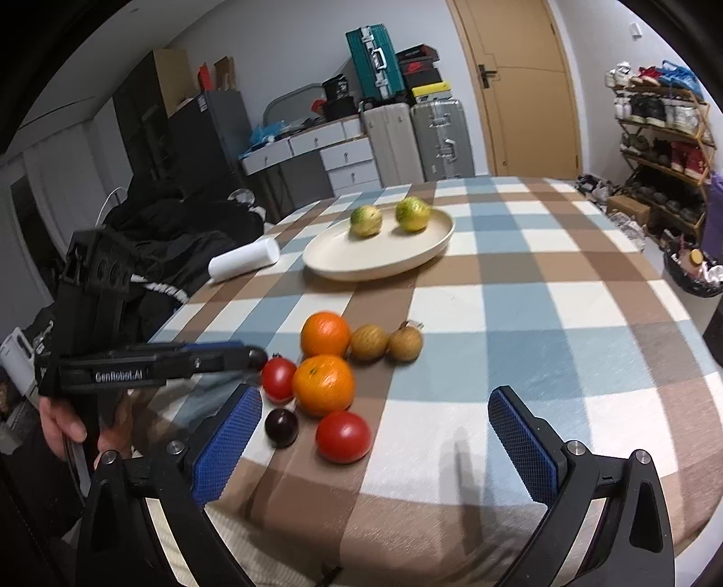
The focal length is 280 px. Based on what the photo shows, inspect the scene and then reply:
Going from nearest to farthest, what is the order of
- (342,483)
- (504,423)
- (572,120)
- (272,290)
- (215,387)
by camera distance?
1. (504,423)
2. (342,483)
3. (215,387)
4. (272,290)
5. (572,120)

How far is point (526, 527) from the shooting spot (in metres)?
0.093

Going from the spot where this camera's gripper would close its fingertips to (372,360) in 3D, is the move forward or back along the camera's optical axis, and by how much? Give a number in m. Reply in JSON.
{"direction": "forward", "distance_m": 0.088}

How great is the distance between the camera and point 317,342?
0.655 ft

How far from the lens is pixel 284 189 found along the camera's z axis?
2262 mm

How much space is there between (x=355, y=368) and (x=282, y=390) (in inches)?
2.36

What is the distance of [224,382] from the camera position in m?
0.234

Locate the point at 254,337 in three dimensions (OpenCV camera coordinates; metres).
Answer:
(-0.132, 0.027, 0.284)

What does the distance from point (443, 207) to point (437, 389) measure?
373mm

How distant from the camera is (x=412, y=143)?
1.605m

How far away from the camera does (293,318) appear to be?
29.3cm

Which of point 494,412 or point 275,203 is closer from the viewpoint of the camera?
point 494,412

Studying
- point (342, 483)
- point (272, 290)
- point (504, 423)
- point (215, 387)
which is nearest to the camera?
point (504, 423)

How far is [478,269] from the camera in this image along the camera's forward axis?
0.283 m

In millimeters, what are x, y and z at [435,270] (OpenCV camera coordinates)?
(67, -46, 302)

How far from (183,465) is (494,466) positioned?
150 millimetres

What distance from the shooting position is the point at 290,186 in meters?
2.262

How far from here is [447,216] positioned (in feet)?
1.161

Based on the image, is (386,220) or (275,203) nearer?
(386,220)

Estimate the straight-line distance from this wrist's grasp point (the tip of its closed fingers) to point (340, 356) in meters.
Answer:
0.082

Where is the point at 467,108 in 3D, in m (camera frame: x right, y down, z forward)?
(0.765, -1.680, 1.732)

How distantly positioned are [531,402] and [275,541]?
0.181 metres

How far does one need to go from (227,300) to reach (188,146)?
2355 mm

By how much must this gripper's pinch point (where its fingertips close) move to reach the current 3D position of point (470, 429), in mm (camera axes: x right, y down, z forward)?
(57, 34, 22)

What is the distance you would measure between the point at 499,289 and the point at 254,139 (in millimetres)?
2428

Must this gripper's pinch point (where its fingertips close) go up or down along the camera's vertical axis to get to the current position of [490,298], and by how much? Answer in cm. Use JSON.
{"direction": "up", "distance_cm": 4.9}

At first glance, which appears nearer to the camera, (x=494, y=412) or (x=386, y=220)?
(x=494, y=412)
